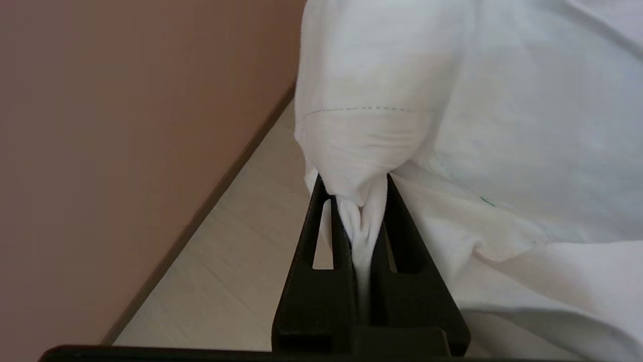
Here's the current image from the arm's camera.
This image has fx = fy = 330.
Q: At what distance from the camera does the surface at (299, 188) appear?
[A] 2483 mm
[B] 1156 mm
A: B
Q: how far between the surface at (272, 227) and the surface at (302, 200)
[A] 246 mm
[B] 147 mm
A: B
Q: Compute the depth of the surface at (302, 200) in camera coordinates.
[A] 792 mm
[B] 556 mm
[C] 1129 mm
[D] 1607 mm
A: C
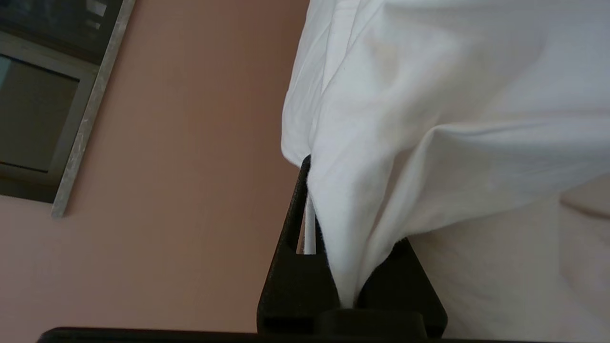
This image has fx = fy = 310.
Q: At what distance from the camera does the surface at (179, 35) appear?
[A] 2494 mm
[B] 1471 mm
[C] 867 mm
[D] 4229 mm
A: B
Q: how far between the surface at (179, 35) and the surface at (185, 23)
[A] 145 mm
[B] 69 mm
A: B
Q: Compute the depth of the surface at (185, 23) in camera coordinates.
[A] 1005 mm
[B] 1485 mm
[C] 2193 mm
A: B
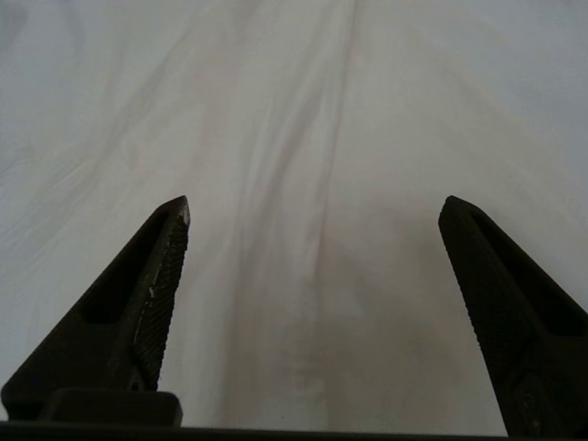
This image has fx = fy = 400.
Q: At what distance from the camera does the creased duvet at (280, 111) appear?
[A] 221 mm
[B] 131 mm
[C] 77 mm
[D] 372 mm
A: A
Q: how far between the creased duvet at (280, 111) and the surface at (300, 70)
[A] 6 mm
[B] 14 mm
[C] 30 mm
A: C
Q: Compute the depth of the surface at (68, 346) in camera coordinates.
[A] 72 mm
[B] 44 mm
A: A
